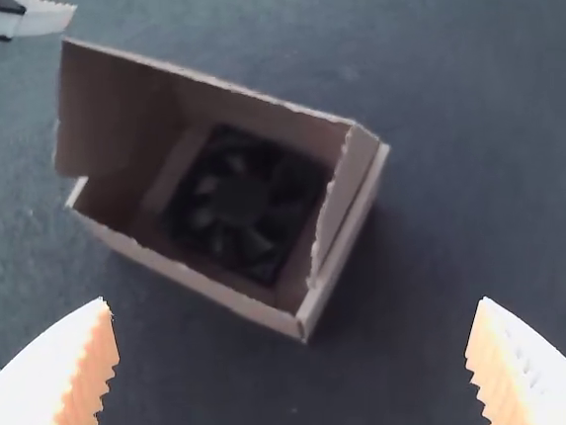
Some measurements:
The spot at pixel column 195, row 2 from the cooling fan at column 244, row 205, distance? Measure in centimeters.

24.9 cm

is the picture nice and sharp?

no, it's fairly soft and blurry.

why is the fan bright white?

the fan isn't white, it's black.

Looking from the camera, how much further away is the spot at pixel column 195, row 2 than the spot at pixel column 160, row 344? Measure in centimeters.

12.3 cm

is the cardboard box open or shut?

the box is open, so you can see inside it.

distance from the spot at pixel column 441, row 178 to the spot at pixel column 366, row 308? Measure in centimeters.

12.4 cm

